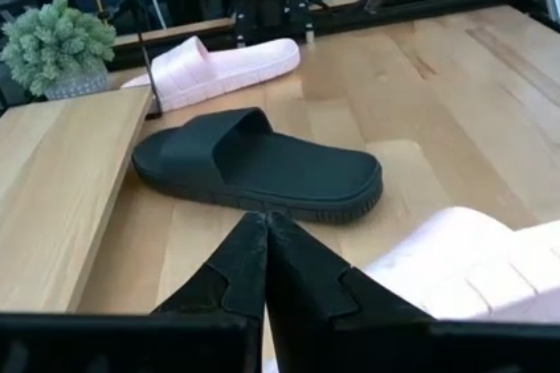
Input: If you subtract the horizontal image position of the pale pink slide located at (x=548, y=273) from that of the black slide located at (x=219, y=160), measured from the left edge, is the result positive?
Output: no
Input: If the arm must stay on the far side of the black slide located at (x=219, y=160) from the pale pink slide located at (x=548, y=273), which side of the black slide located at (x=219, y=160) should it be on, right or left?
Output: left
